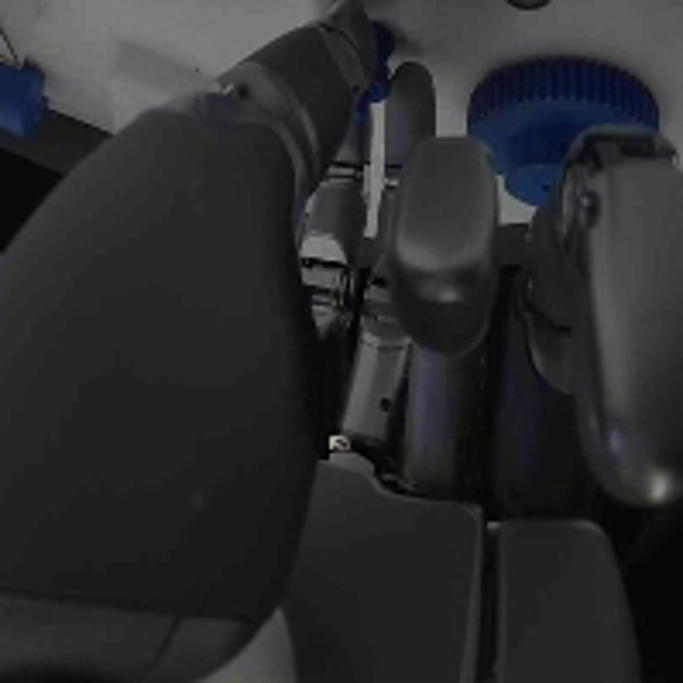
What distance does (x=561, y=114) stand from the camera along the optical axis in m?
0.117

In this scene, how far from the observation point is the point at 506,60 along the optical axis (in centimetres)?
11.8

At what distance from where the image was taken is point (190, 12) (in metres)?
0.130

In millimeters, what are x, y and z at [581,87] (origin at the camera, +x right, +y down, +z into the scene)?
(65, -48, 108)

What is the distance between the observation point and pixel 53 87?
0.761 ft

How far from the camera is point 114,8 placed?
13.5 cm

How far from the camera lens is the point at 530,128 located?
0.126m

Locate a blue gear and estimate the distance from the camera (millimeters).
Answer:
[550, 121], 120 millimeters

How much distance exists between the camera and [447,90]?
0.143 m

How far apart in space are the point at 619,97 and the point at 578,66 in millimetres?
13

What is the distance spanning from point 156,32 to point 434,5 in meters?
0.107

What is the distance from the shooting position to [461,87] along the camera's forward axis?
0.138 metres

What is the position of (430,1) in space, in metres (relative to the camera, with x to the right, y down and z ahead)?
(0.025, -0.066, 0.104)
